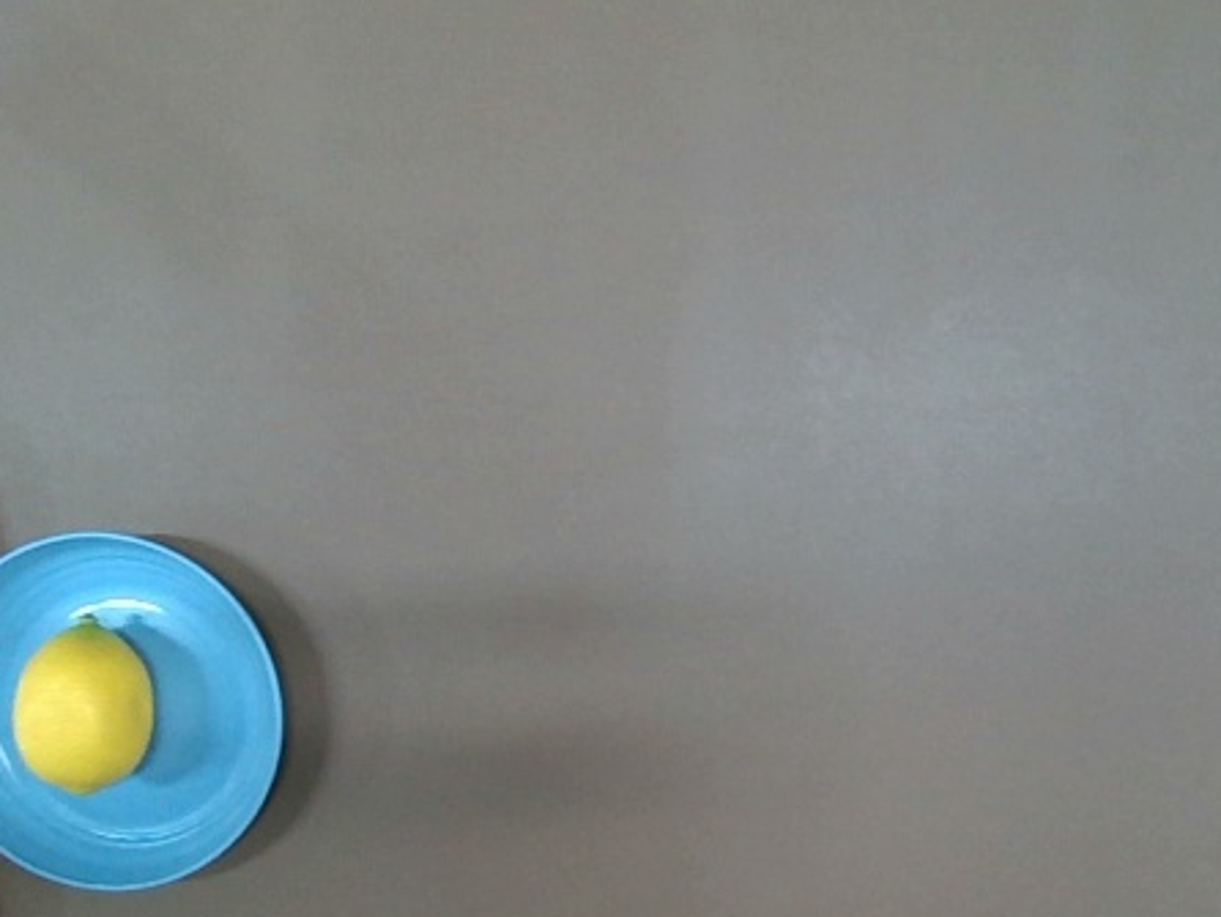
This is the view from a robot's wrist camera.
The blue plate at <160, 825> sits 58.6 cm from the camera.
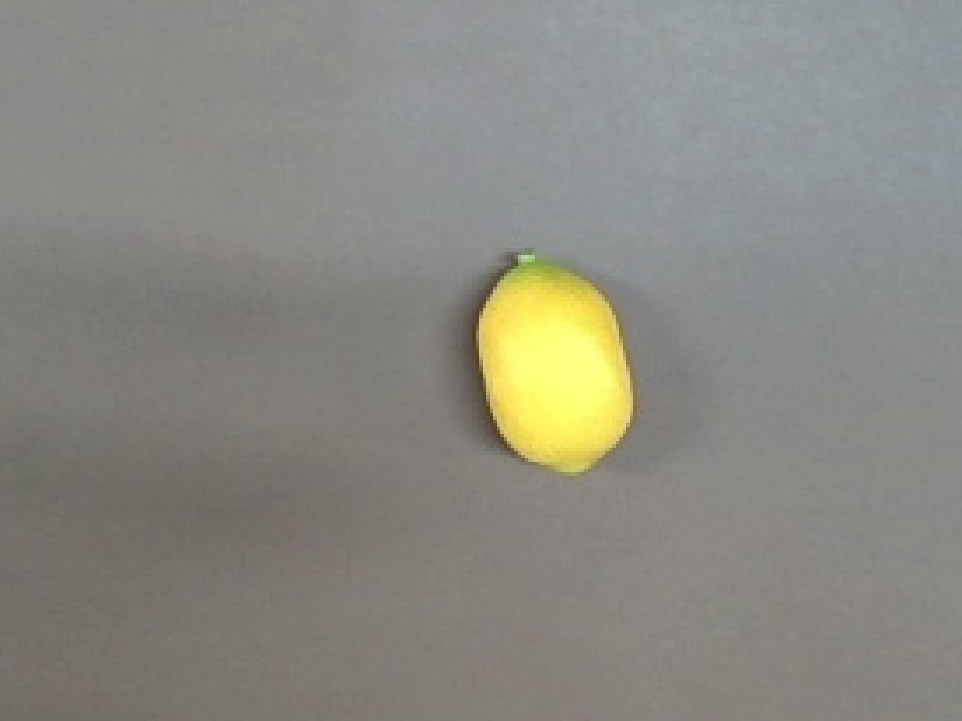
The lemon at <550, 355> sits 53.2 cm from the camera.
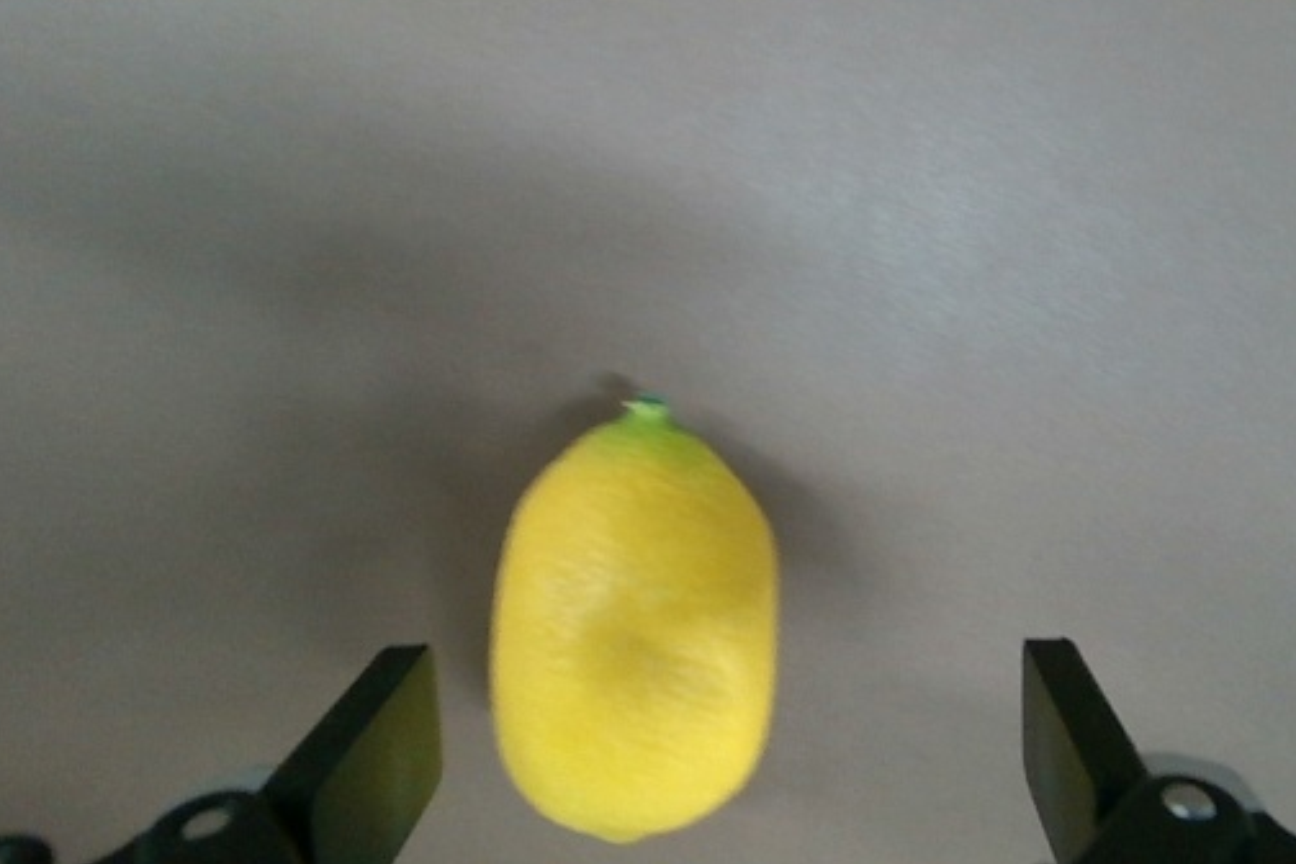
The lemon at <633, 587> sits 18.2 cm from the camera.
